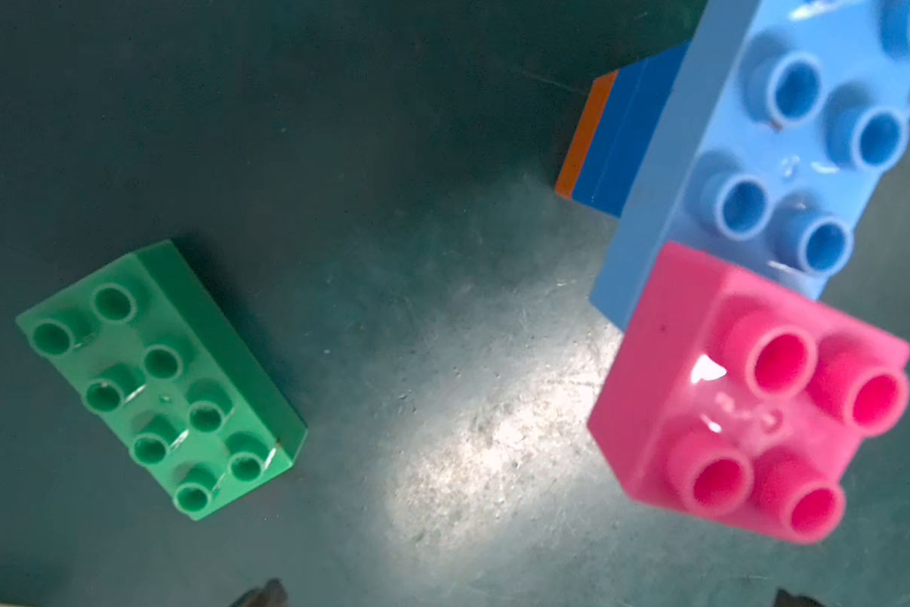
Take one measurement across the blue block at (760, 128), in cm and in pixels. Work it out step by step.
Real size ≈ 3.5 cm
Edges: (673, 83), (875, 187)
Apparent size = sqrt((875 - 673)^2 + (187 - 83)^2) = 227 px
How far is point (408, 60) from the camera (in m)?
0.129
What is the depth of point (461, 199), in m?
0.141
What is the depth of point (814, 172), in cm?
7.6
